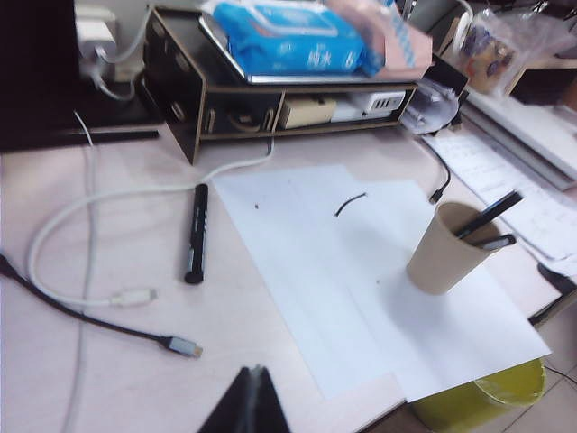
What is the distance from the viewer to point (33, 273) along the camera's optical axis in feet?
1.173

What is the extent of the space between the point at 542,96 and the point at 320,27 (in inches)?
24.64

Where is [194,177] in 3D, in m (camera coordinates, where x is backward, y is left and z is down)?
(-0.510, 0.127, -0.050)

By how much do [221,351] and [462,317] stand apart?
0.899 feet

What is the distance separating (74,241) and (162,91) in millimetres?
255

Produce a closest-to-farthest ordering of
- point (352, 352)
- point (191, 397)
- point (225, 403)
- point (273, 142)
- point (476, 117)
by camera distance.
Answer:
point (225, 403)
point (191, 397)
point (352, 352)
point (273, 142)
point (476, 117)

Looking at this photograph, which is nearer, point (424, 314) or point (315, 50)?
point (424, 314)

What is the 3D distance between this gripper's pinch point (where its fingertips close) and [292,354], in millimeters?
292

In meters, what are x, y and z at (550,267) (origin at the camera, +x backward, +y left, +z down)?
(-0.573, -0.354, 0.070)

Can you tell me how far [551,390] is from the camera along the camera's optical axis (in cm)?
137.9

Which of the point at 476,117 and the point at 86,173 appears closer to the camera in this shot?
the point at 86,173

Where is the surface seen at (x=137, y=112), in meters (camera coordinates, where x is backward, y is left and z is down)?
(-0.566, 0.218, -0.145)

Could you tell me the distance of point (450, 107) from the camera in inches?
26.17

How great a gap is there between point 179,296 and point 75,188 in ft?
0.577

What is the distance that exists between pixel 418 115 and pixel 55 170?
51.9cm

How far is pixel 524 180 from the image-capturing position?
29.23 inches

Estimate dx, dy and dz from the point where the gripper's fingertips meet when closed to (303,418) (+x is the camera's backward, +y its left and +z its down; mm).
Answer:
(-241, -15, 126)

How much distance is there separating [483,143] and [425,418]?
0.792 meters

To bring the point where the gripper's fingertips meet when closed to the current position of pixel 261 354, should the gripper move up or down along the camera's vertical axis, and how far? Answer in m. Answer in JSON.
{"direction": "down", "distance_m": 0.084}

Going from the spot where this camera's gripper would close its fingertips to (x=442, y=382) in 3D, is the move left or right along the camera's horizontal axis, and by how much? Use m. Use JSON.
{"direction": "right", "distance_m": 0.150}

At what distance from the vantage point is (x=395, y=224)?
21.74 inches

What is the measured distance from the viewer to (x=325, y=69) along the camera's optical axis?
536mm

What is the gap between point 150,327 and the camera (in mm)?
354

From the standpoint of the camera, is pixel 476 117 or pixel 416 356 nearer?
pixel 416 356

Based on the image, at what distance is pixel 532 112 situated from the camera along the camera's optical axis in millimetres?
852

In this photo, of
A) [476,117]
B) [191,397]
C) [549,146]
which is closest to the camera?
[191,397]

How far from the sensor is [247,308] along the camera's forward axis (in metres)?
0.395
